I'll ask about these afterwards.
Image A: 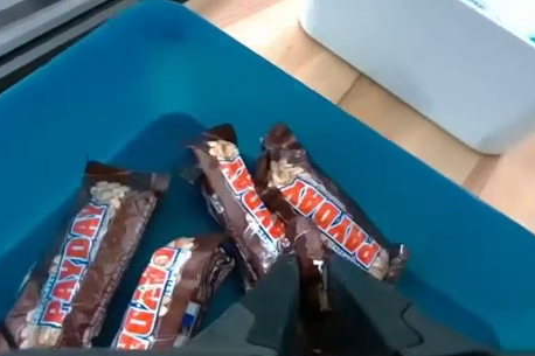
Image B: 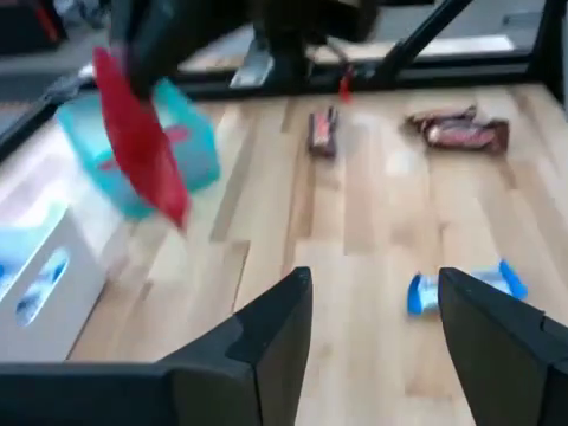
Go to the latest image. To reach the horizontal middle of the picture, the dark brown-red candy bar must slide left.
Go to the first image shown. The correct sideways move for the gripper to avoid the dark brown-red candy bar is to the right.
